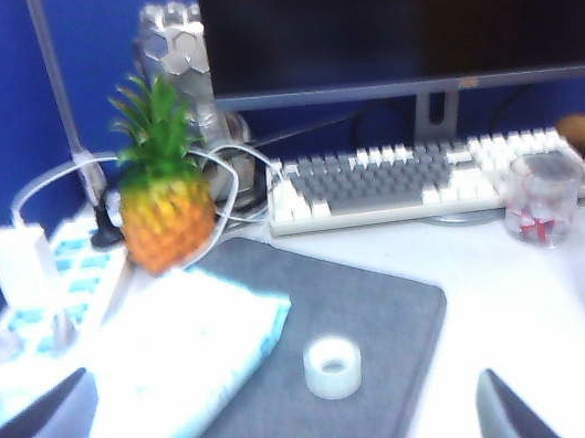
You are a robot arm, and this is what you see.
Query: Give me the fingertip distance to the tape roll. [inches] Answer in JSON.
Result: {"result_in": 12.9}
